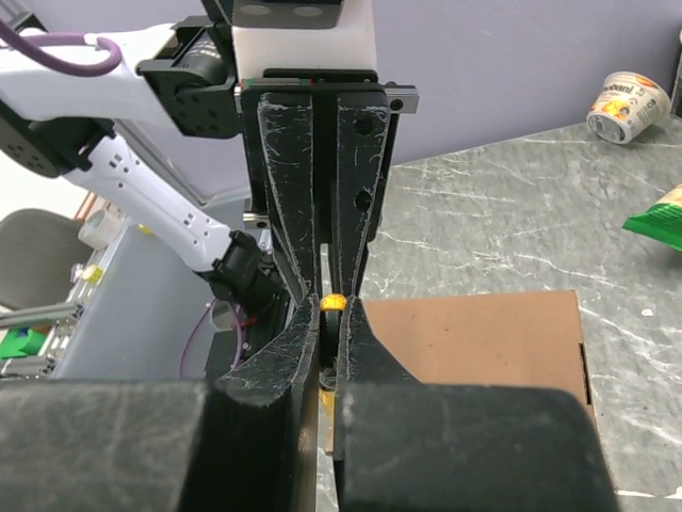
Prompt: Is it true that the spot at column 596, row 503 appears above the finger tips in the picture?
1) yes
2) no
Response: 2

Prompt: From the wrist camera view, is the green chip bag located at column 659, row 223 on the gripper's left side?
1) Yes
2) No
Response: 2

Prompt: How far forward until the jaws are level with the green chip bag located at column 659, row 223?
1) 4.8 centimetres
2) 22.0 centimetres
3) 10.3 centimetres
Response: 2

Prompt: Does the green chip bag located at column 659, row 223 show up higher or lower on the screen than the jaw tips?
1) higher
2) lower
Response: 1

